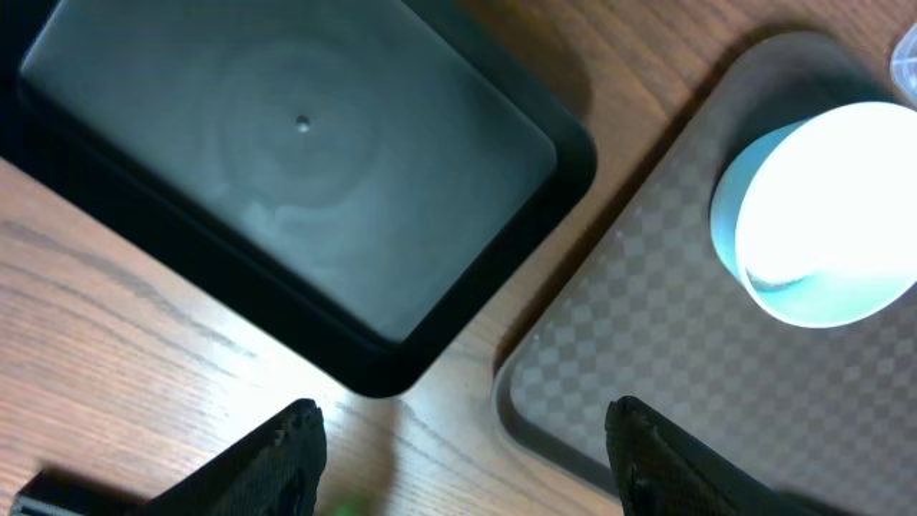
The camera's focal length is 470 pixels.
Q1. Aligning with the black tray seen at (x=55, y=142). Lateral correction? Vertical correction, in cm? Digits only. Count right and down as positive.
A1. [-21.4, -2.0]

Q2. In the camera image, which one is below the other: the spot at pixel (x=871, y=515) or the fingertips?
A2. the spot at pixel (x=871, y=515)

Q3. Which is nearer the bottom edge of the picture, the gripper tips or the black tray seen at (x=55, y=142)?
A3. the gripper tips

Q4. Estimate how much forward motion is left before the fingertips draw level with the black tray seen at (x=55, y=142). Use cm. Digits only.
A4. 17.3

